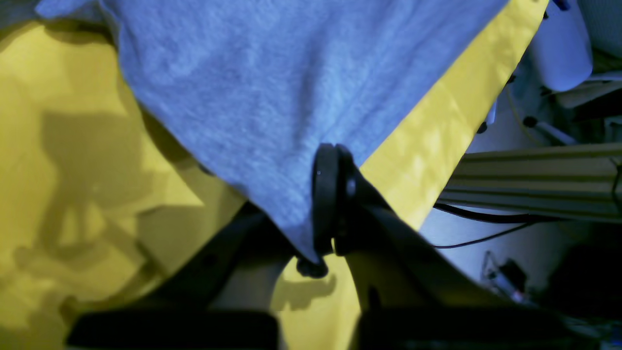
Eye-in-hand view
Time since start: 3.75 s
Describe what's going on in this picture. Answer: A black gripper is holding or touching the end of a grey-blue cloth that is spread over a yellow surface. Shadows fall across the yellow surface on the left. Past its edge on the right are a grey floor, a ridged grey object and some dark cables.
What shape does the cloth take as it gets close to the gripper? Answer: It narrows to a point
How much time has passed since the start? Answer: 3.75 s
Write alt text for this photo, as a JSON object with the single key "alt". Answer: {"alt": "A black gripper at the tip of a grey-blue cloth on a yellow surface"}
So how far away from us is the table at (73, 145) in this picture? (Unit: centimetres) Answer: 13.8 cm
